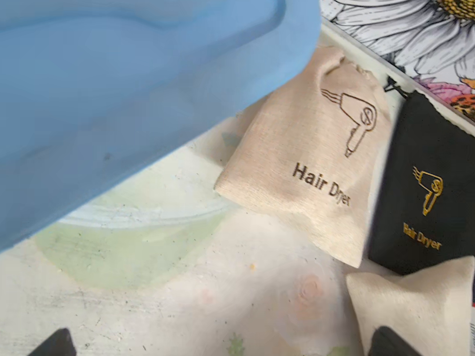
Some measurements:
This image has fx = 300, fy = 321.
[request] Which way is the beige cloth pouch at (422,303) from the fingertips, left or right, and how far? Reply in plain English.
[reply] Roughly 22.7cm to the right for the beige cloth pouch at (422,303).
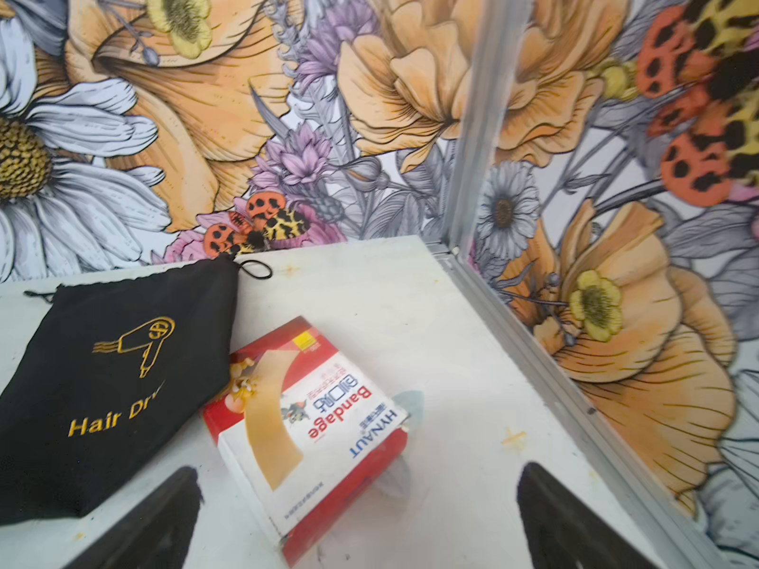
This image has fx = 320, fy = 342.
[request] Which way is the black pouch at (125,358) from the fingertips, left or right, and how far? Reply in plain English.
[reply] Roughly 21.4cm to the left for the black pouch at (125,358).
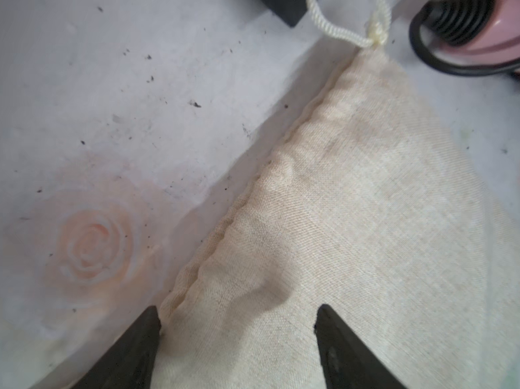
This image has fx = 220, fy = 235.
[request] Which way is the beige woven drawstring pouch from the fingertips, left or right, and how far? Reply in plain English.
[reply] Roughly 6.5cm to the right for the beige woven drawstring pouch.
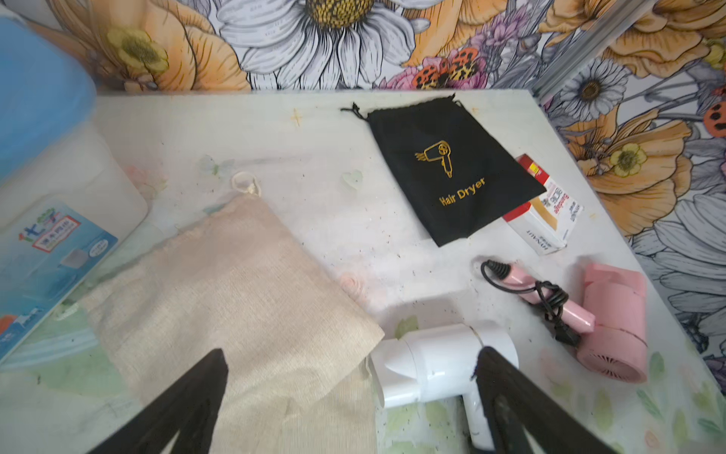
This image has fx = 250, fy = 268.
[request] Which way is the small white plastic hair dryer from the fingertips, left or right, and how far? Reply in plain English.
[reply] Roughly 7.2cm to the right for the small white plastic hair dryer.
